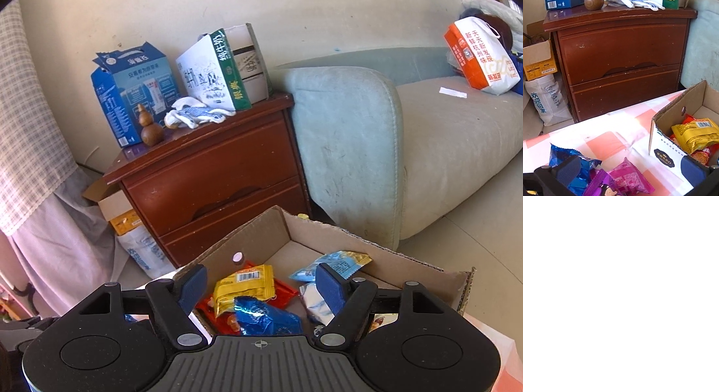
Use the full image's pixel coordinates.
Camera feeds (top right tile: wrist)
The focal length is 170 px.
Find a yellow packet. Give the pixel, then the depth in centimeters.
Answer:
[697, 135], 23.5 centimeters

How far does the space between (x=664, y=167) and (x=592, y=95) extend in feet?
1.288

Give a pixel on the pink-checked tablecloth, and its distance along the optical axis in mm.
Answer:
(607, 139), 314 mm

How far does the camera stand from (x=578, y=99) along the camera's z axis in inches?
22.84

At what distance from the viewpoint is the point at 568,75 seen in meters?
0.515

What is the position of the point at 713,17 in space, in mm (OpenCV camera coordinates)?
(286, -265, 439)

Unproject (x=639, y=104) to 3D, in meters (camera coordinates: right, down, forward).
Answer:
(0.044, 0.016, 0.396)

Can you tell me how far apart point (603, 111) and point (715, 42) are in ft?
1.539

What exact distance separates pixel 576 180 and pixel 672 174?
152mm

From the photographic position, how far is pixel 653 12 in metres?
0.453

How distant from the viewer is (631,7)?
1.468 feet

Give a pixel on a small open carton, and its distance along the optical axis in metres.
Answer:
(538, 59), 0.553 metres

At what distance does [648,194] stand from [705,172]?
0.171 meters

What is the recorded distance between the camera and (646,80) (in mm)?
629

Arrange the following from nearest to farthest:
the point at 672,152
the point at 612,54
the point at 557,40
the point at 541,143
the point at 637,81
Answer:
1. the point at 672,152
2. the point at 541,143
3. the point at 557,40
4. the point at 612,54
5. the point at 637,81

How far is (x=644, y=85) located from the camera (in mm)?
640

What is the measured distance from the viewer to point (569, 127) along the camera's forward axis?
0.347 metres

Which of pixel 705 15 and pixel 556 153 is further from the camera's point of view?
pixel 705 15

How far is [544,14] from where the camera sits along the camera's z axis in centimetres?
70.8

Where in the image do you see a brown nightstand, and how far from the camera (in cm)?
(619,55), 53.3 cm

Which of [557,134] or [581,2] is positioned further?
[581,2]
